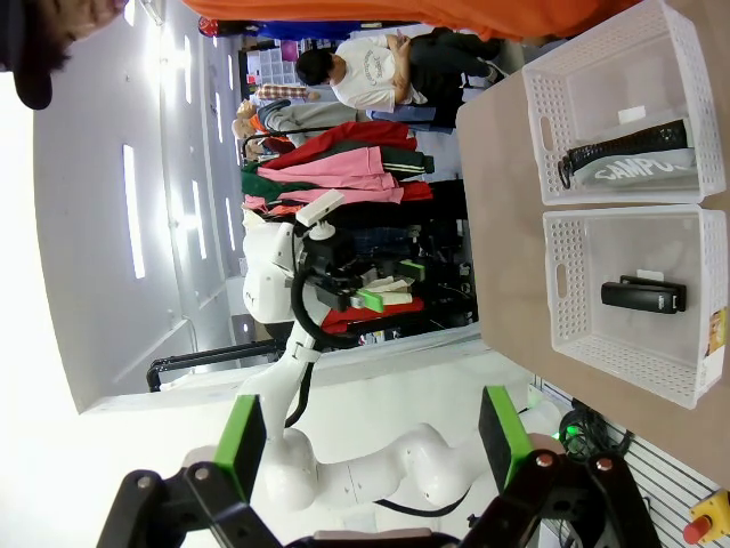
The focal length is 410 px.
Camera-to-point column 697, row 429 range? Reply in plain English.
Answer:
Looks like 1.3 ft.
Depth reading at point column 395, row 58? Reply in plain English.
Answer:
That's 6.2 ft.
Is point column 35, row 450 further back in the scene than point column 120, row 33?
Answer:
Nope
